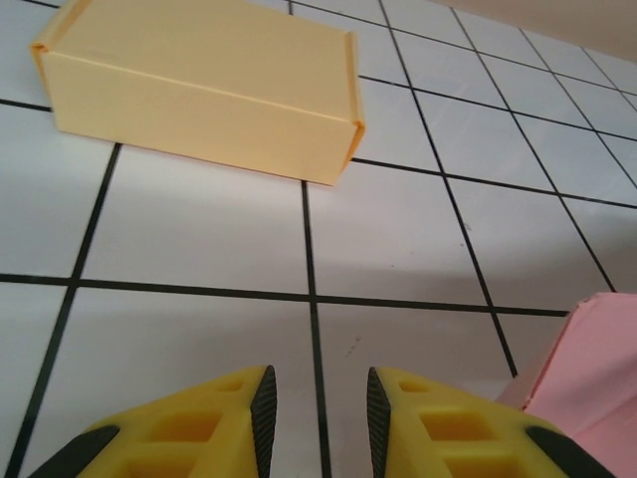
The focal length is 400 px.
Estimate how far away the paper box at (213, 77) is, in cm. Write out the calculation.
Physical size ≈ 15.1 cm
Endpoints: (35, 41), (362, 108)
Size in the image = √((362 − 35)² + (108 − 41)²) = 334 px
Depth = focal length × physical size ÷ size in the image = 400 × 15.1 ÷ 334 = 18.1 cm
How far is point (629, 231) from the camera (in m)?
0.29
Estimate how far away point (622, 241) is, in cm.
28.1
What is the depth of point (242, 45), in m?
0.21
